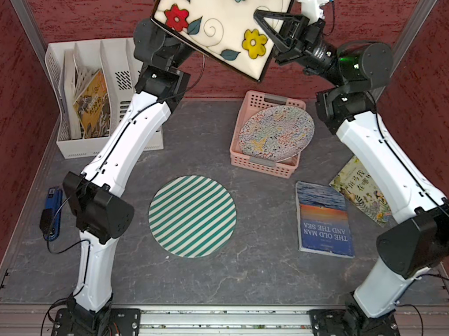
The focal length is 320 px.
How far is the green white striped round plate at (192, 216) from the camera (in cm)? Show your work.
Endpoints: (192, 174), (192, 259)
Physical span ~ 25.3 cm
Span in the image = 259 - 174 = 85 px
Depth = focal length * physical span / span in the image = 320 * 25.3 / 85 = 95.2 cm
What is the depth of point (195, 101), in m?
1.246
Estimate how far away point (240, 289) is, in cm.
81.4
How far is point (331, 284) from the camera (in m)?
0.821
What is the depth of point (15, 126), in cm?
94.8
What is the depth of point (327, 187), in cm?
98.5
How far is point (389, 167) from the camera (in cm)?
49.3
